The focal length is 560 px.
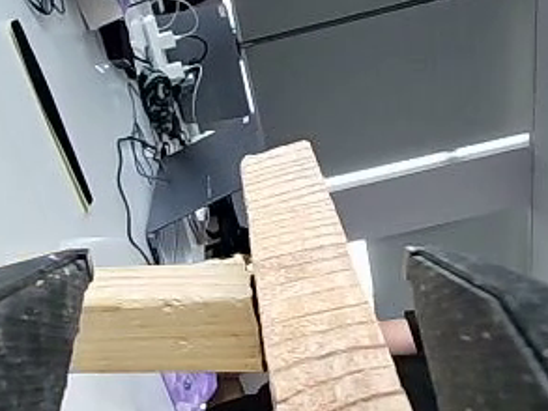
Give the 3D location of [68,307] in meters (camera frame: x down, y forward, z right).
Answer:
(0.017, 0.092, -0.034)

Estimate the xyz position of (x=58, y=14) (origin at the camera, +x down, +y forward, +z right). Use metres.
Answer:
(-0.255, 0.748, -0.286)

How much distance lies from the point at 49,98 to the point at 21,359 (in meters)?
0.62

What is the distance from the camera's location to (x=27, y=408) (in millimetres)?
75

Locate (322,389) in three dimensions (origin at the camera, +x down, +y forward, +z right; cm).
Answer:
(3.2, 9.6, 0.8)

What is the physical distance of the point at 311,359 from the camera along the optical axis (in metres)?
0.10

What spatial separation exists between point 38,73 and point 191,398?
518 mm

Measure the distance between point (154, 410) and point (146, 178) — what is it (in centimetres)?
45.1

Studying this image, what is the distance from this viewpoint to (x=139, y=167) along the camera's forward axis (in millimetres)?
1015

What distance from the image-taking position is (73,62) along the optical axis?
76.8 centimetres

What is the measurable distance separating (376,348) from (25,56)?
591 mm

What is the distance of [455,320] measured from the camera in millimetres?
82

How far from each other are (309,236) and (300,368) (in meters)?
0.04

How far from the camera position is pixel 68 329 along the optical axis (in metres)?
0.09

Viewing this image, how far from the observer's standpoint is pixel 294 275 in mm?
125

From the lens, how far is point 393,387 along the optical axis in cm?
9.6

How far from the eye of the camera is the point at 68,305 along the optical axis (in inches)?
3.62
